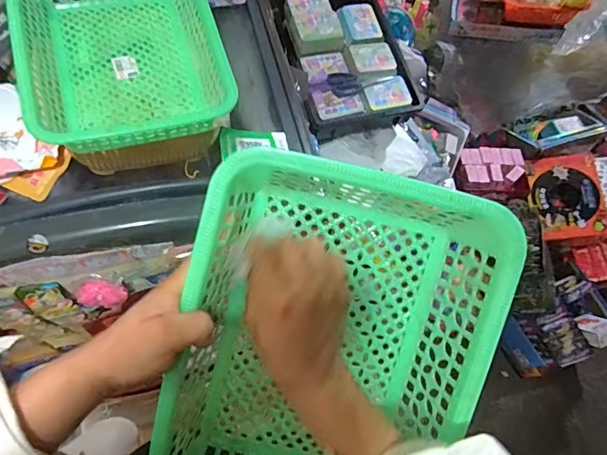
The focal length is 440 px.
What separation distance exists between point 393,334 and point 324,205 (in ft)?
0.441

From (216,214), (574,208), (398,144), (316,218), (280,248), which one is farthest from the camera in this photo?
(574,208)

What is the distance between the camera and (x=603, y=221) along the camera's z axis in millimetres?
1253

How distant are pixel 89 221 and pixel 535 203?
118.4 centimetres

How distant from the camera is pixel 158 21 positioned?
0.621m

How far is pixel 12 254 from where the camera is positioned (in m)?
0.567

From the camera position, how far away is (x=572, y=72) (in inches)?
52.95

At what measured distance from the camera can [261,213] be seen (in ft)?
1.229

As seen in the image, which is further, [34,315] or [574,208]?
[574,208]

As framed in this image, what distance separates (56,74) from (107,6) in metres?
0.143

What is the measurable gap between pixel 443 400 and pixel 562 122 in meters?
1.338

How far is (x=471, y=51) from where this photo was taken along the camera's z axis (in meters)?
1.339

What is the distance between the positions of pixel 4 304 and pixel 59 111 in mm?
324

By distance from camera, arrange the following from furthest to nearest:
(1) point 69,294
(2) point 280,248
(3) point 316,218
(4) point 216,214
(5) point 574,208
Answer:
(5) point 574,208 > (1) point 69,294 > (3) point 316,218 > (2) point 280,248 > (4) point 216,214

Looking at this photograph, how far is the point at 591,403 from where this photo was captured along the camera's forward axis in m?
1.489

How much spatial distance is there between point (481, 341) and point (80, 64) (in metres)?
0.571

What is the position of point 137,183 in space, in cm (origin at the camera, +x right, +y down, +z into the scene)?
(-24.5, -6.5, 63.6)

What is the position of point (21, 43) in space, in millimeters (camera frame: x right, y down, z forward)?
(-318, -207, 484)

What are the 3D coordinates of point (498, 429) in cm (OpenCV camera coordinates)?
(62.9, 65.4, 141.2)

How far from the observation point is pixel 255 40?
2.772 feet

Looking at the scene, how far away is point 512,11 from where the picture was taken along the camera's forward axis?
121.2 centimetres

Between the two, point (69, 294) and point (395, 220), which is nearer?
point (395, 220)

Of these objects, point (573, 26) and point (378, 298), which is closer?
point (378, 298)
